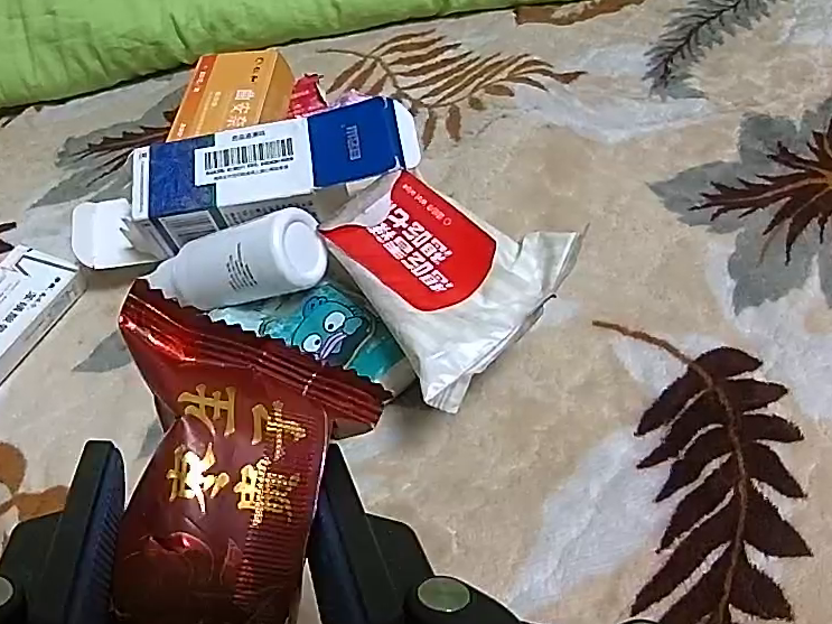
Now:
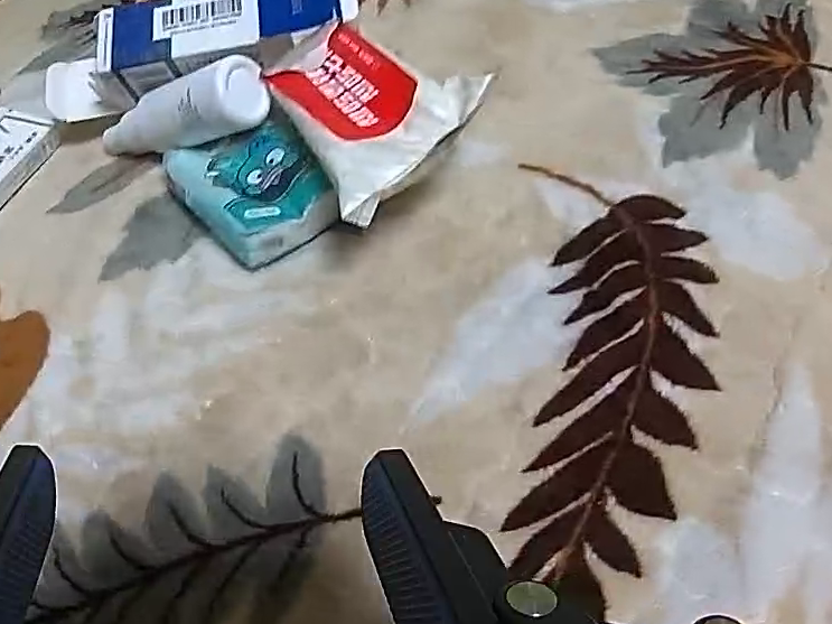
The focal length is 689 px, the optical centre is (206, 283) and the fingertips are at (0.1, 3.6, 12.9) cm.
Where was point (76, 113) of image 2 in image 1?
[105, 260]
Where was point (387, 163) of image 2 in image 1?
[469, 337]
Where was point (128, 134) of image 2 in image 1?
[167, 289]
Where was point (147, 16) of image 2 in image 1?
[187, 157]
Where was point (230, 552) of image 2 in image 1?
out of view
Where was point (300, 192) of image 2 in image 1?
[366, 363]
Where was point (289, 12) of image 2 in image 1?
[346, 159]
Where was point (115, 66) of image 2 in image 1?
[153, 213]
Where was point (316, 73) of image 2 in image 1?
[379, 228]
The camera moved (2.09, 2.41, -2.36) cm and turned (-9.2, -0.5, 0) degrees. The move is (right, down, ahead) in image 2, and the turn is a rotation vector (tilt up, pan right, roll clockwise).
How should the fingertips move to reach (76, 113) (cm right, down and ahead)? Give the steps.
Match in image 1: (105, 260)
Lens distortion: too large to triangulate
Estimated depth: about 33.1 cm
Right of the camera: about -6.4 cm
Down from the camera: about -8.5 cm
Offset = (right, down, depth) - fingertips = (-6.4, -8.5, 33.1) - (0.1, 3.6, 12.9) = (-6.5, -12.1, 20.2) cm
Would the fingertips close on that exact spot? no
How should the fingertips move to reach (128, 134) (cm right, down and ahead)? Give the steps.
Match in image 1: (167, 289)
Lens distortion: small
Corrected for the turn = (167, 289) rotated by (9.2, 0.5, 0) degrees = (173, 178)
Shift in x = 173 - 128 = 45 px
Pixels from centre = 173 - 206 = -33 px
Depth = (focal length * move right - pixels from centre * move ahead) / shift = (689 * 2.09 - (-33) * (-2.36)) / 45 = (1440.01 - 77.88) / 45 = 1362.13 / 45 = 30.3 cm
Right of the camera: about -3.5 cm
Down from the camera: about -6.7 cm
Offset = (right, down, depth) - fingertips = (-3.5, -6.7, 30.3) - (0.1, 3.6, 12.9) = (-3.6, -10.3, 17.4) cm
Would the fingertips close on that exact spot? no
